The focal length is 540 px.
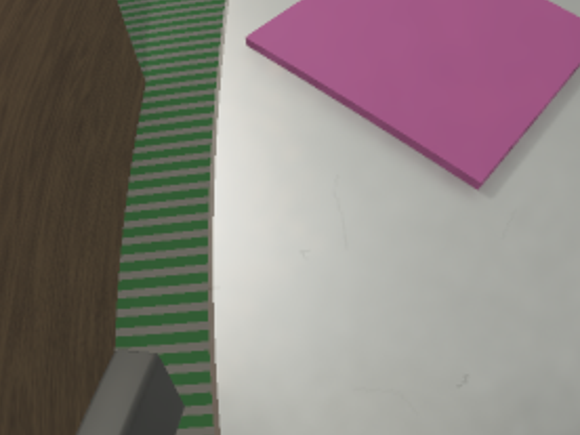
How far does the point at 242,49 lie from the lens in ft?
0.596

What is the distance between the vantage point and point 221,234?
0.473ft

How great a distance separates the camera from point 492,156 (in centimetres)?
14.4

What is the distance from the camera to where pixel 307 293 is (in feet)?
0.436

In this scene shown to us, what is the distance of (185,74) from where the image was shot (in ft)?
3.711

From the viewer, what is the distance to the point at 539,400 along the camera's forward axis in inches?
4.39

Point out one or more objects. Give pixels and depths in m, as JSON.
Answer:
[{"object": "tile", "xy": [433, 53], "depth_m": 0.167}]

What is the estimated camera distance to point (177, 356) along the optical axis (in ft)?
2.671

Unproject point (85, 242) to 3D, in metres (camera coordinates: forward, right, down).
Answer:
(0.775, -0.311, 0.037)

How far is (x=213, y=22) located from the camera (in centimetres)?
121.9
